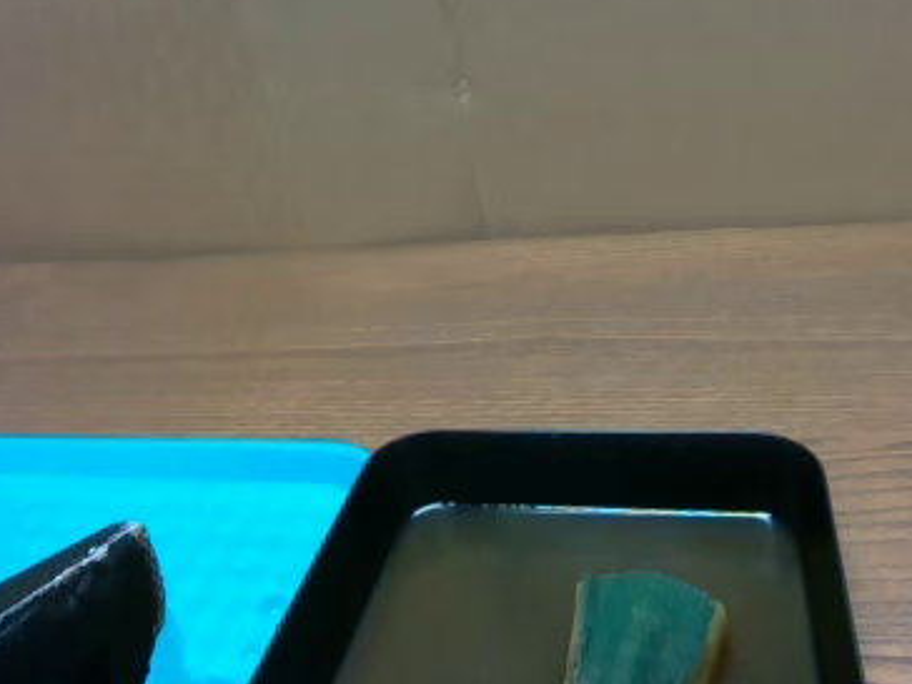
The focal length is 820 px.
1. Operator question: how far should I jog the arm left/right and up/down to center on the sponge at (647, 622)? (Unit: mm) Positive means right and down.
(34, 148)
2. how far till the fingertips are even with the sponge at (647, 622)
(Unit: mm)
126
